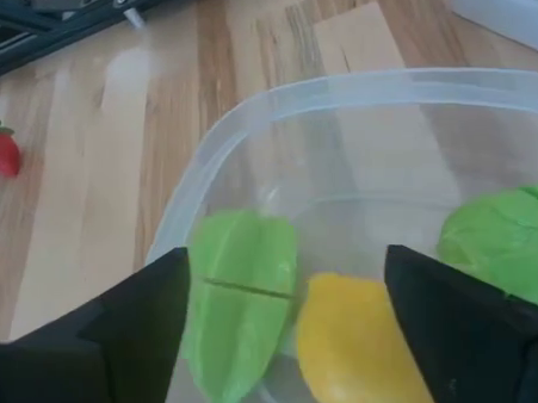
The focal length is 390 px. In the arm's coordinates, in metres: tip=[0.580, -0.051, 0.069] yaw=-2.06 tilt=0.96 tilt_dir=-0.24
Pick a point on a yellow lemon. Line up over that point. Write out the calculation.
Yellow lemon: at (360, 371)
Where the gripper would land: (313, 292)
Offset right in the picture ≈ 0.013 m
Offset up in the picture ≈ -0.026 m
Picture right, in the arm's axes = (cos(yaw), sin(yaw)) = (cos(-2.06), sin(-2.06)) = (-0.470, -0.883)
Picture up, in the arm's axes = (-sin(yaw), cos(yaw)) = (0.883, -0.470)
Move = offset right × picture right + offset up × picture up = 0.013 × (-0.470, -0.883) + (-0.026) × (0.883, -0.470) = (-0.029, 0.001) m
Goal = tip + move = (0.580, -0.051) + (-0.029, 0.001) = (0.551, -0.050) m
Length of the move = √((-0.029)² + 0.001²) = 0.029 m
Lined up before moving (within 0.02 m)? 0.029 ≥ 0.02, so no
